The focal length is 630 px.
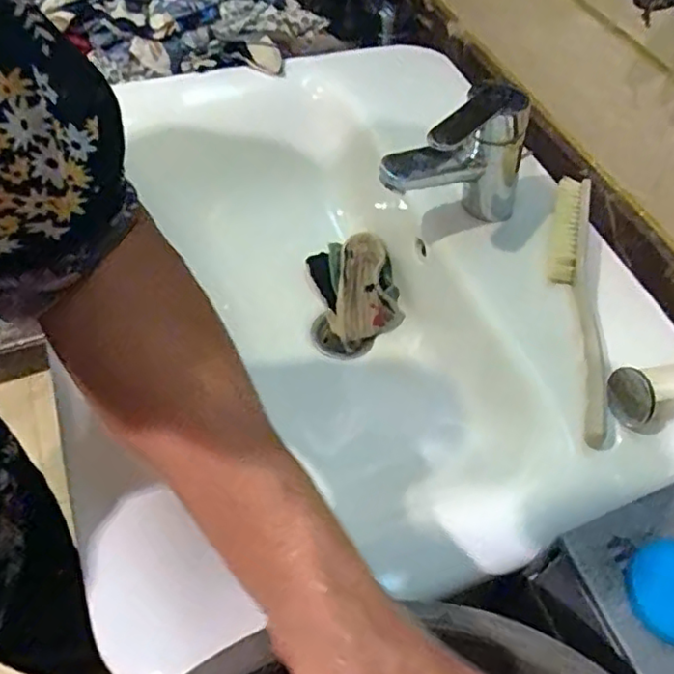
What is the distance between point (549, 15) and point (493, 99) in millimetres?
257

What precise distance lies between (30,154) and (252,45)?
1.501 ft

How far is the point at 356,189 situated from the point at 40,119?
0.42 m

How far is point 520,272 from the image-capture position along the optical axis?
19.52 inches

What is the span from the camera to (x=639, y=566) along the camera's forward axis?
323 millimetres

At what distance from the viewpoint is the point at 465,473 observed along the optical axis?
0.45 metres

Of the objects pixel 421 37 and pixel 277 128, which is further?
pixel 421 37

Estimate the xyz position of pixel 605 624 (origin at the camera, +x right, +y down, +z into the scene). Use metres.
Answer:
(0.135, 0.144, 0.312)

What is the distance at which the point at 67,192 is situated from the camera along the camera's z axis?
0.887 feet

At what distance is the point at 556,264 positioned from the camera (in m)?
0.48

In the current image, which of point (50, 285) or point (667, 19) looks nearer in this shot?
point (50, 285)

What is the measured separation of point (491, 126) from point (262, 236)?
289 millimetres

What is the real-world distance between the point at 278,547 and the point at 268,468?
3.0 cm

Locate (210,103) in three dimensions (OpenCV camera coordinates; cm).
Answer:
(-13.2, -24.4, 66.0)

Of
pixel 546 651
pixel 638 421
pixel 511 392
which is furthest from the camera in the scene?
pixel 511 392

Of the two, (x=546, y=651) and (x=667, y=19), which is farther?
(x=667, y=19)

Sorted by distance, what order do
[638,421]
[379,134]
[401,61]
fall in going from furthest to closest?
[401,61] > [379,134] > [638,421]

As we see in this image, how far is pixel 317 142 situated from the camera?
25.65 inches

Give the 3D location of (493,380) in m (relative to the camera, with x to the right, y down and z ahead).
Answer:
(0.128, 0.036, 0.507)

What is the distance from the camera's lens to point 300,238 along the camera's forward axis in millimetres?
658

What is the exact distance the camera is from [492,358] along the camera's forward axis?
20.00 inches

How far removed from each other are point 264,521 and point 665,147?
512mm

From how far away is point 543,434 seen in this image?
43.1 centimetres
